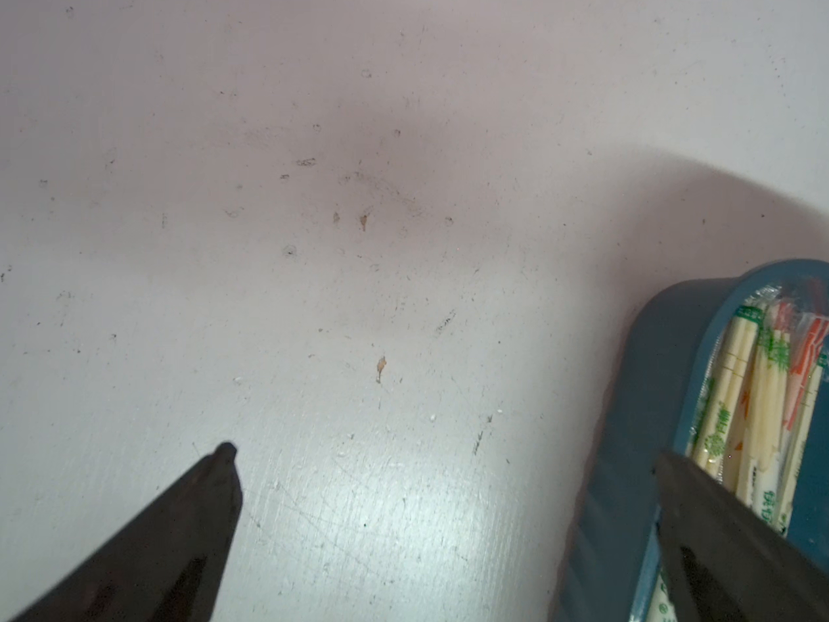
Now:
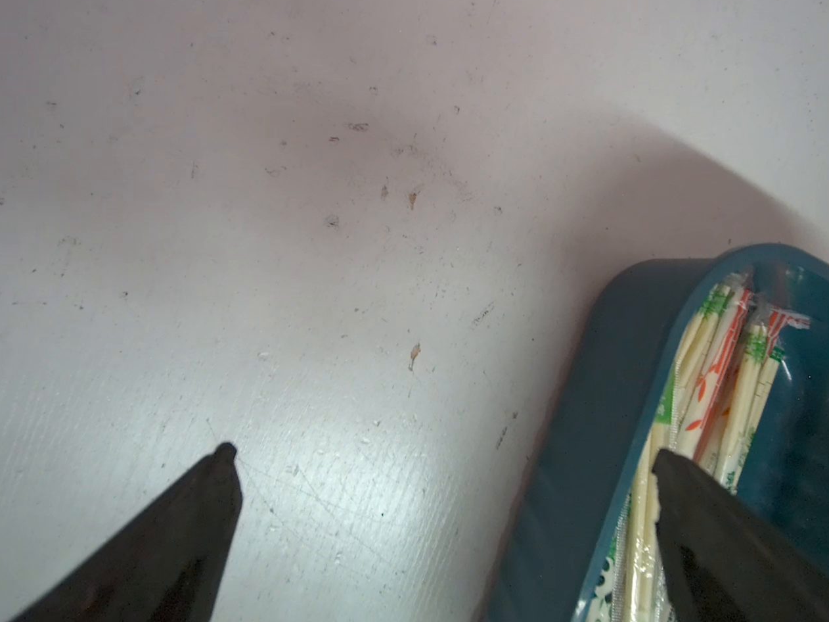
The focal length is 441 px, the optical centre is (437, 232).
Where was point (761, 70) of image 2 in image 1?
[715, 45]
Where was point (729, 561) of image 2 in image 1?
on the gripper
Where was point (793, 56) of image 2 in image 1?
[751, 24]
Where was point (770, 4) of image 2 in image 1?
out of view
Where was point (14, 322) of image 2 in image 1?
[25, 369]
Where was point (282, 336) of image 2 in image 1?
[253, 361]
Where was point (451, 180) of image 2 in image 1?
[399, 198]
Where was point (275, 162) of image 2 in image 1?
[234, 204]
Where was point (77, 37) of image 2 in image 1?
[60, 122]
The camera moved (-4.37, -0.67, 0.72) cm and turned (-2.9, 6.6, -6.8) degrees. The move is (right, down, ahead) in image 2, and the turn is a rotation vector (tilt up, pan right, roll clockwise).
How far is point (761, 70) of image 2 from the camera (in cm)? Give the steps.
Match in image 1: (715, 45)
Lens distortion: small, but non-square pixels can throw off triangulation
Depth ≈ 23.4 cm
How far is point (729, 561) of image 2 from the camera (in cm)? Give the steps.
Match in image 1: it moves with the camera, so can't triangulate
Depth ≈ 7.2 cm
